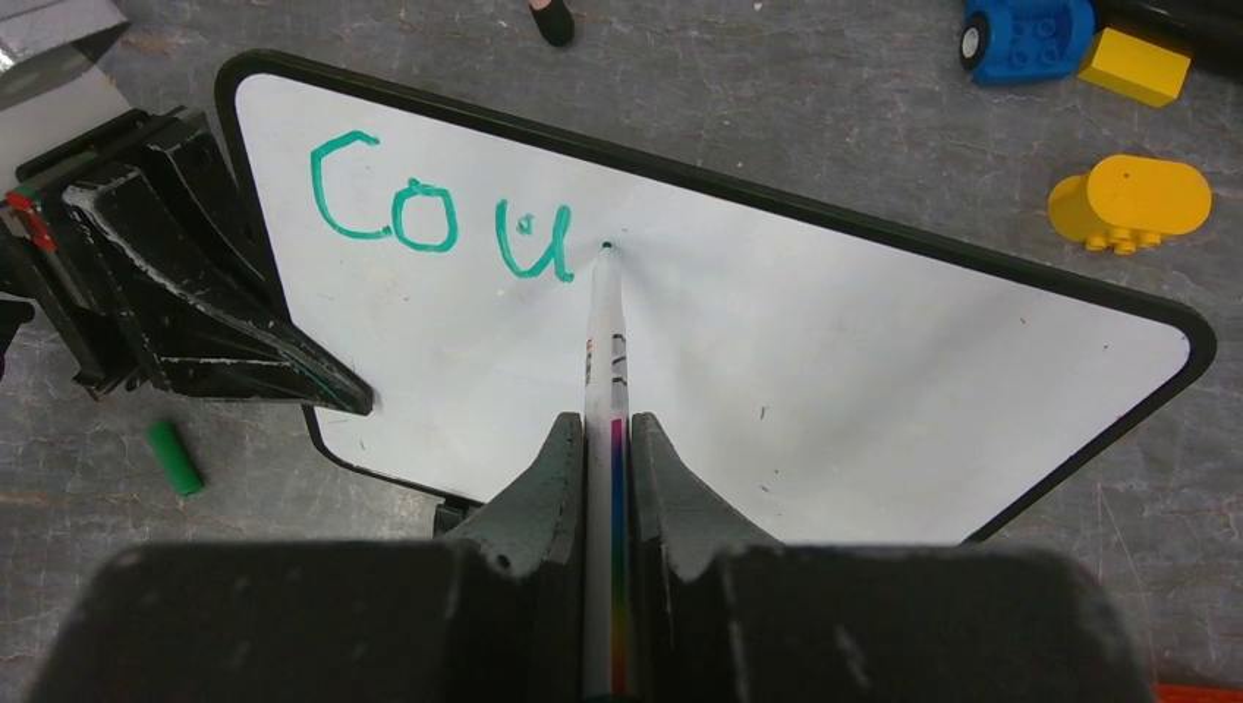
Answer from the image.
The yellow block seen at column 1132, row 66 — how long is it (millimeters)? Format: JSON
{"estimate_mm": 53}
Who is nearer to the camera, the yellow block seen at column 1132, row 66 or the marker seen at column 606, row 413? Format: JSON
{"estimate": "marker"}
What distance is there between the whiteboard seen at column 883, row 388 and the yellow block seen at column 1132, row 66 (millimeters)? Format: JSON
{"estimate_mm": 299}
